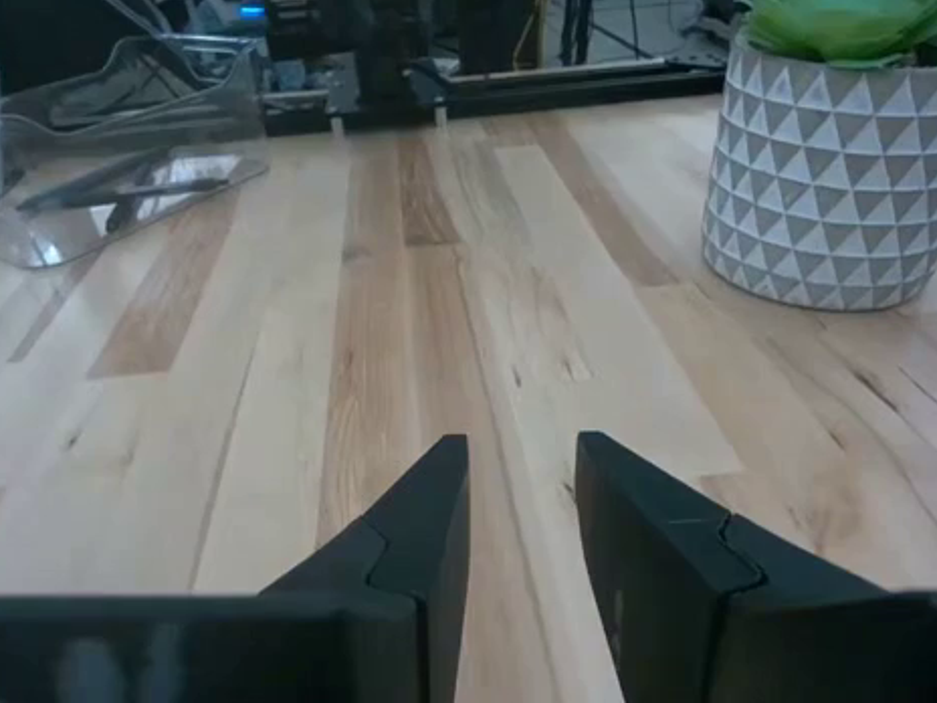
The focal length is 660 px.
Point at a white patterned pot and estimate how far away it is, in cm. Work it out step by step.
Position in the image: (851, 148)
Endpoints: (838, 309), (874, 71)
Size in the image = √((874 - 838)² + (309 - 71)²) = 241 px
Real size ≈ 12.2 cm
Depth = focal length × real size / size in the image = 660 × 12.2 / 241 = 33.4 cm
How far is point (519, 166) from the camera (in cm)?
57.1
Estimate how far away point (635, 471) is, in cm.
8.9
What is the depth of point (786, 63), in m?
0.310
